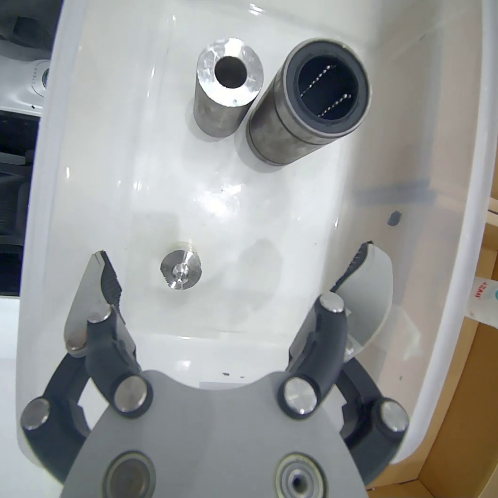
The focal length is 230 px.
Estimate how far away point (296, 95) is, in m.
0.111
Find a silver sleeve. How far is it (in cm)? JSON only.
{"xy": [227, 84], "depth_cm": 13.4}
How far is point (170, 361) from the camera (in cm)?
18.9
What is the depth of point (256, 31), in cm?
17.1
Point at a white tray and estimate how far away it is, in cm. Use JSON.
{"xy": [469, 189], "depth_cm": 10.3}
